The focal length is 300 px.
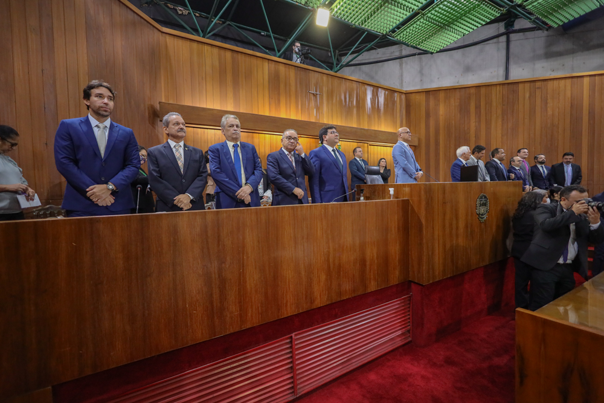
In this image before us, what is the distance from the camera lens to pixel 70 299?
104cm

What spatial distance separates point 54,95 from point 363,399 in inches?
124

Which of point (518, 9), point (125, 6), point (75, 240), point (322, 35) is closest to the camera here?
point (75, 240)

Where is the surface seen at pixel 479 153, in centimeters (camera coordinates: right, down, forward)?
(234, -63, 398)

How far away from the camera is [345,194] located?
8.93ft

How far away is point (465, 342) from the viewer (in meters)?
2.17

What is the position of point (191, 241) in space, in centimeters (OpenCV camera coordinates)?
(-47, 17, 127)

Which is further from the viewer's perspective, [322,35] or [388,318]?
[322,35]

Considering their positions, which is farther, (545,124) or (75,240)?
(545,124)

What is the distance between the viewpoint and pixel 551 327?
1224mm

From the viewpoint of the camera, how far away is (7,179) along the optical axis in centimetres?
195

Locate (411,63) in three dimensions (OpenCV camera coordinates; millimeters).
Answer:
(2693, -3417, 7477)

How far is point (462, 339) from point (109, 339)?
2.24 meters

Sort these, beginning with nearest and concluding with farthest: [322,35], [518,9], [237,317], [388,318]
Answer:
[237,317] → [388,318] → [518,9] → [322,35]

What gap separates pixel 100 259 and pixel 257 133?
3.82 m

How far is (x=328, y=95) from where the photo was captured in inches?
215

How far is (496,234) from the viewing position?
264 centimetres

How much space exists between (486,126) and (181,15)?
6497mm

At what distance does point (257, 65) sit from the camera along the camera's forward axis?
462cm

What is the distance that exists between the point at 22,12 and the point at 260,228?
2.59 m

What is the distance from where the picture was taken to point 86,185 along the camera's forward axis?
64.3 inches

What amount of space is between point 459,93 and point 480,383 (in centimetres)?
605

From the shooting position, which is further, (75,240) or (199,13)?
(199,13)
